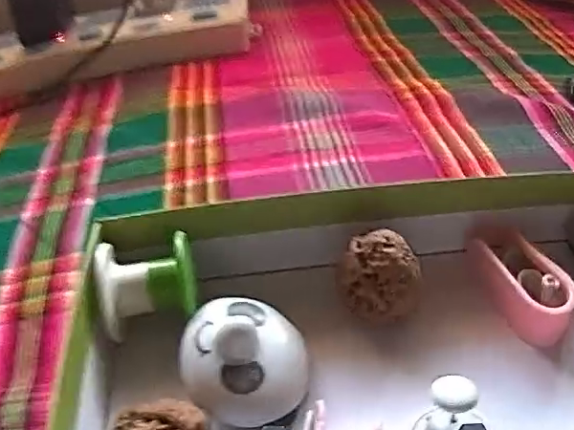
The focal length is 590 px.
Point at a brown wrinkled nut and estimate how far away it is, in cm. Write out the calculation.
Pixel: (378, 269)
Endpoints: (372, 231), (385, 322)
Size in the image = √((385 - 372)² + (322 - 231)²) = 92 px
Real size ≈ 3.0 cm
Distance from the camera = focal length × real size / size in the image = 590 × 3.0 / 92 = 19.2 cm
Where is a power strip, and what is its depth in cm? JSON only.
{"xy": [208, 24], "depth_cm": 35.2}
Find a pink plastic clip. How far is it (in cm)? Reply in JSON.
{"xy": [538, 321], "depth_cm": 19.0}
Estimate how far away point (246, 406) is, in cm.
16.3
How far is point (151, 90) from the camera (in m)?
0.332
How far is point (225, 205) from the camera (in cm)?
19.5
